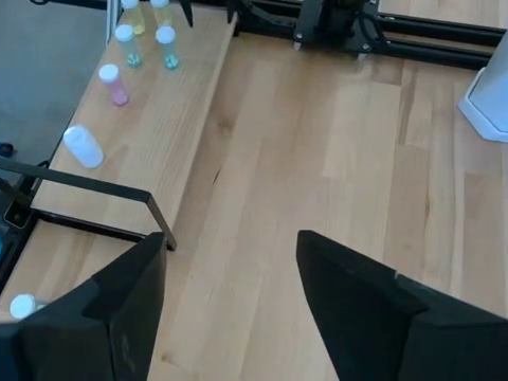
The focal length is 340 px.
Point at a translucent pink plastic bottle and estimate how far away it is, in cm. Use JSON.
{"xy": [109, 73], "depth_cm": 45.9}
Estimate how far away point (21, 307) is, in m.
0.387
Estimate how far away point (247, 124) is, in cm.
53.7
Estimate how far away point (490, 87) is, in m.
0.457
